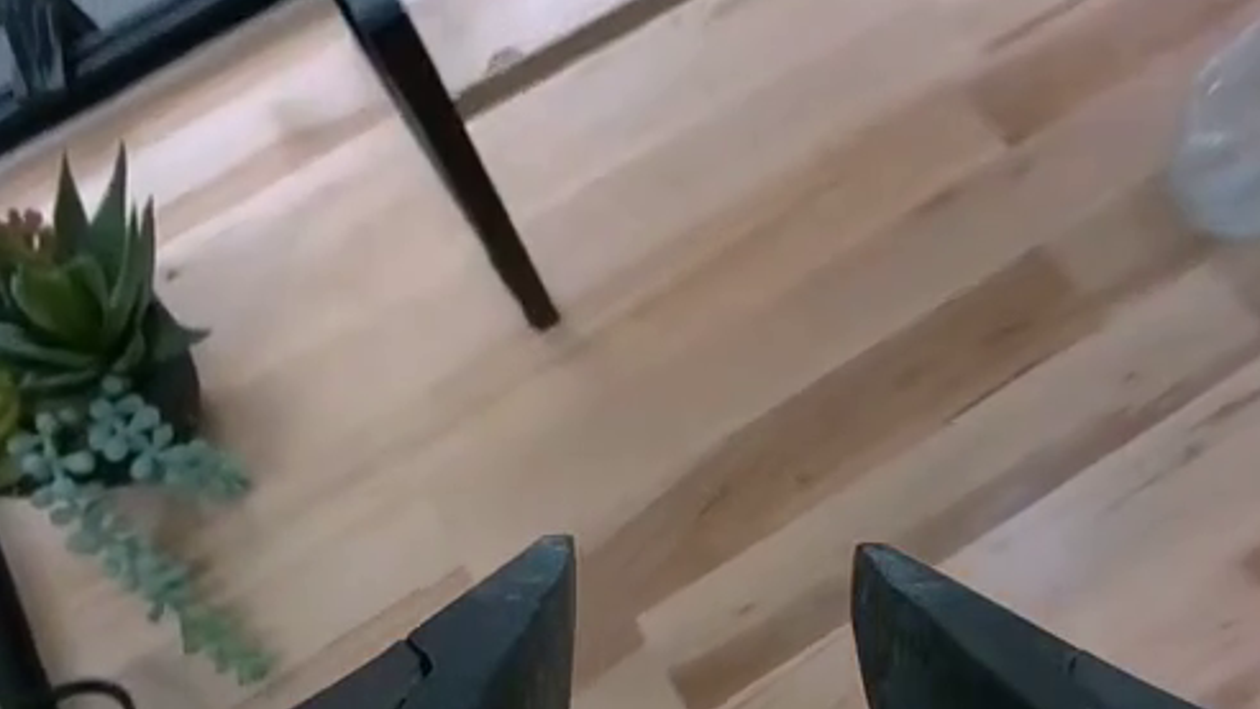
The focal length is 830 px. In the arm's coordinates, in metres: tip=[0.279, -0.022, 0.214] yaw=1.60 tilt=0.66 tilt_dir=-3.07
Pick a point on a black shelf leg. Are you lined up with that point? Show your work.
Black shelf leg: pixel (441, 139)
Where the gripper would land if lowered vertically: (701, 663)
Gap right in the image ≈ -0.071 m
Gap up in the image ≈ 0.133 m
Image right, in the arm's axes = (cos(yaw), sin(yaw)) = (cos(1.60), sin(1.60)) = (-0.029, 1.000)
Image up, in the arm's axes = (-sin(yaw), cos(yaw)) = (-1.000, -0.029)
Move = gap right × image right + gap up × image up = -0.071 × (-0.029, 1.000) + 0.133 × (-1.000, -0.029) = (-0.131, -0.075) m
Goal = tip + move = (0.279, -0.022) + (-0.131, -0.075) = (0.148, -0.097) m
Length of the move = √((-0.131)² + (-0.075)²) = 0.151 m
Lined up (within 0.02 m)? 0.151 ≥ 0.02, so no
